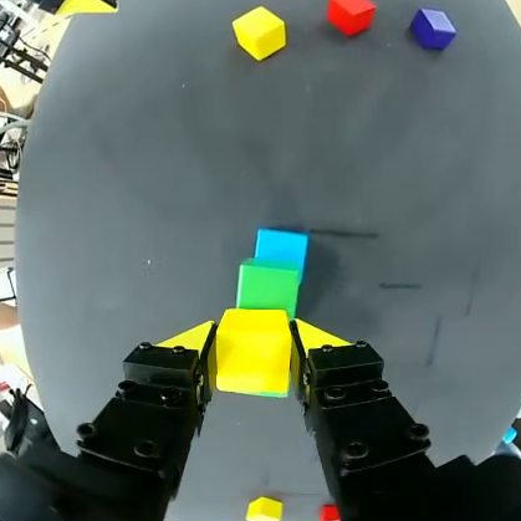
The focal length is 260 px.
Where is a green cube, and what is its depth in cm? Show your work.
Pixel: (267, 281)
Endpoints: (238, 283), (298, 291)
Apparent size = sqrt((298 - 238)^2 + (291 - 283)^2) = 61 px
Physical size ≈ 2.9 cm
Depth = focal length * physical size / apparent size = 260 * 2.9 / 61 = 12.4 cm
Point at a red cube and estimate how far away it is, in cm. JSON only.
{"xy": [350, 10], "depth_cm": 14.8}
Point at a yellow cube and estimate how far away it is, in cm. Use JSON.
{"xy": [259, 29], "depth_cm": 15.6}
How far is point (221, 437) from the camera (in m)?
0.189
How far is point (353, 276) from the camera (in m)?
0.178
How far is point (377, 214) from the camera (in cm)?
17.6
